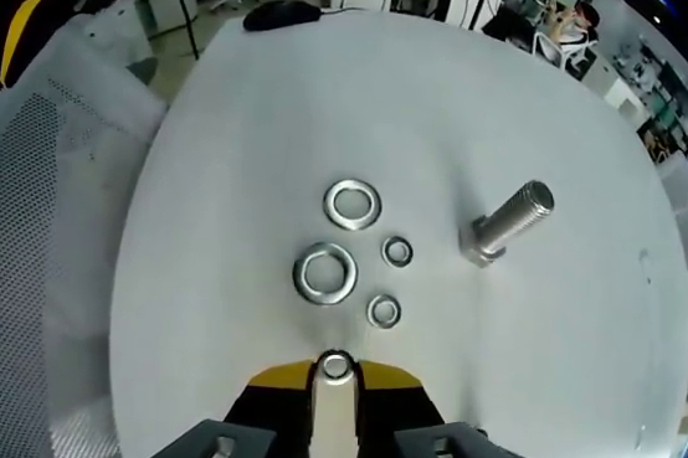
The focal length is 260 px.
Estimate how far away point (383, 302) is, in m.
0.140
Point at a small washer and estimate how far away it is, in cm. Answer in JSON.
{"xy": [384, 300], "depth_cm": 14.0}
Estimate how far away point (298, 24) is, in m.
0.271
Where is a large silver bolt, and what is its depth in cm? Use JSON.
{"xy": [483, 241], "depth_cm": 13.5}
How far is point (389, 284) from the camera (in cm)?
14.4
